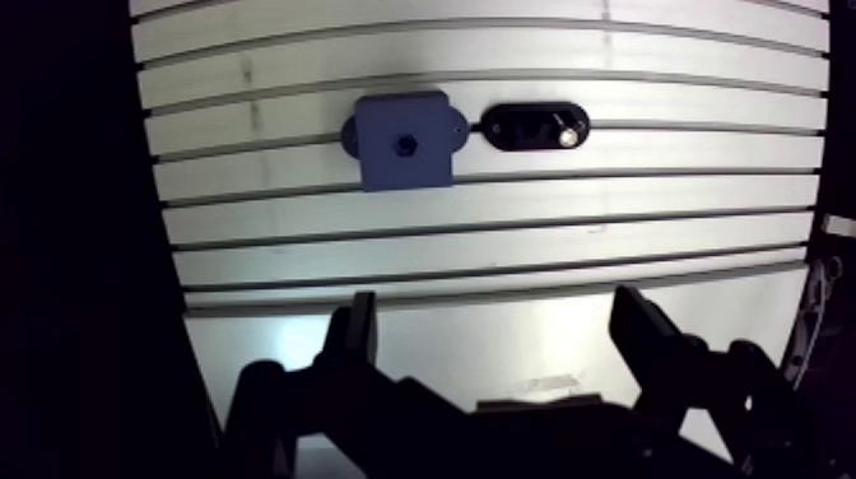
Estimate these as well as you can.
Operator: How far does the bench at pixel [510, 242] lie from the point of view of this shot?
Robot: 49.4 cm
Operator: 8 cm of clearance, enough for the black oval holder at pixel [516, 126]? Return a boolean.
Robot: True
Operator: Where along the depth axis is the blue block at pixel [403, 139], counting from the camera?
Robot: 39.1 cm
